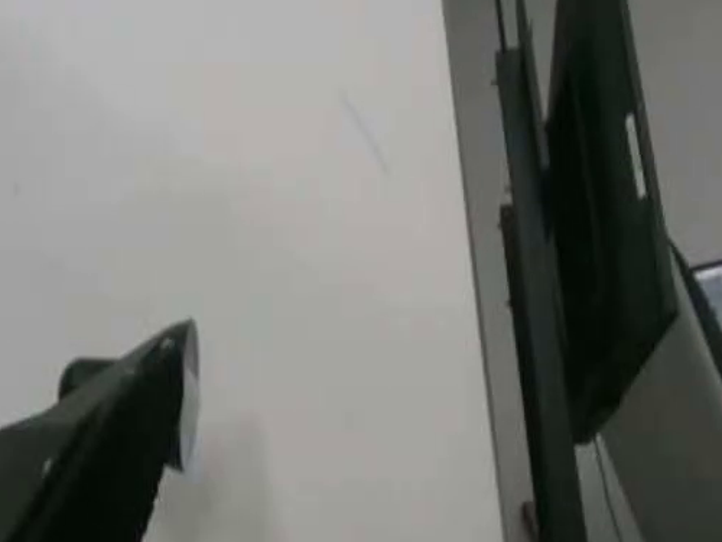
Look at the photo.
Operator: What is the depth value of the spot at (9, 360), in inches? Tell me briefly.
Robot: The spot at (9, 360) lies at roughly 39.7 inches from the camera.
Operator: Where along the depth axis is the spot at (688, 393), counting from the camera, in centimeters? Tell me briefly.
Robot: From the viewpoint of this photo, the spot at (688, 393) is 167.6 centimeters away.
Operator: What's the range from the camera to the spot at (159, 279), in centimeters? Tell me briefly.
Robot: In this image, the depth of the spot at (159, 279) is roughly 99.2 centimeters.
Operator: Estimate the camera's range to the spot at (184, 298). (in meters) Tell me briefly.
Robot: The spot at (184, 298) sits 0.979 meters from the camera.
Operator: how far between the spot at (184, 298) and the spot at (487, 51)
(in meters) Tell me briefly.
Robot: The 3D distance between the spot at (184, 298) and the spot at (487, 51) comes to 2.766 meters.
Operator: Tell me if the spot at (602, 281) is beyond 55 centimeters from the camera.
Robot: yes
